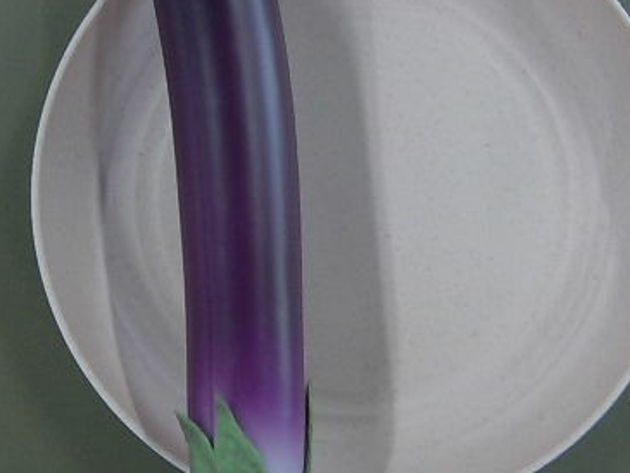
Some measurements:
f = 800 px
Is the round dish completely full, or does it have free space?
It has plenty of free space, with much of its inside bare.

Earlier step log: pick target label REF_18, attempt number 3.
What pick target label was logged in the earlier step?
REF_18

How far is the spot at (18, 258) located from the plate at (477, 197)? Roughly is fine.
7 inches

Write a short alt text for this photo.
A long purple eggplant with a green leafy cap lies across a pale round dish.

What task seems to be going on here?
It looks like a pick-and-place task, either putting a vegetable in a dish or taking it out.

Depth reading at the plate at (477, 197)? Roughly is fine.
12 inches

